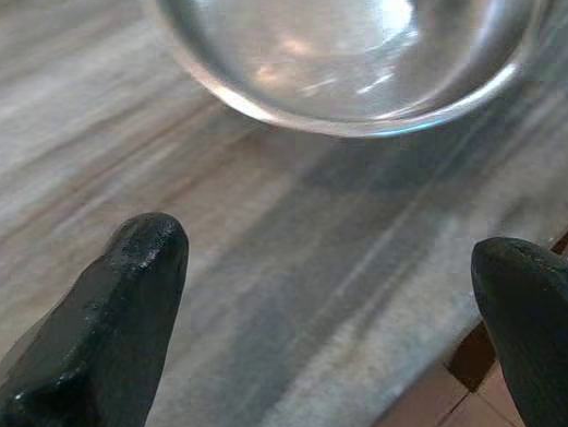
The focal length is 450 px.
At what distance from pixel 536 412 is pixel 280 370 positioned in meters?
0.073

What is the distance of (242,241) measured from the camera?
15.9 centimetres

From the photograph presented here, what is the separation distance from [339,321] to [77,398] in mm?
95

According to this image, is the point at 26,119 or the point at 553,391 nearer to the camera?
the point at 553,391

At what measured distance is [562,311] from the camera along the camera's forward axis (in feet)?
0.225

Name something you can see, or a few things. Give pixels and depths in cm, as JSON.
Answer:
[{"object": "bowl", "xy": [349, 46], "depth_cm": 18.6}]

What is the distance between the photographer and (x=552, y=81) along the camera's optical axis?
0.202 metres

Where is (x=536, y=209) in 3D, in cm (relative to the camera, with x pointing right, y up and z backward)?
(9.6, 0.2, -16.4)

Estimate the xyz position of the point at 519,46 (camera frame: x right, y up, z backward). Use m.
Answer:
(0.101, 0.071, -0.186)

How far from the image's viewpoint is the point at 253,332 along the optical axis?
13.8cm

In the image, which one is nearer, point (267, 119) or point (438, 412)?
point (267, 119)

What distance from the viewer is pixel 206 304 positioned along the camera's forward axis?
144 mm

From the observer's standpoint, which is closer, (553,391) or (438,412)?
(553,391)

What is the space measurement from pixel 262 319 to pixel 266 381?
20 millimetres

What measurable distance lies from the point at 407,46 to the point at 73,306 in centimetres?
16.9

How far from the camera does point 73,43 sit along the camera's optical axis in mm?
265

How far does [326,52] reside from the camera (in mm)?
186

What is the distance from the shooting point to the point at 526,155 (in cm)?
17.9
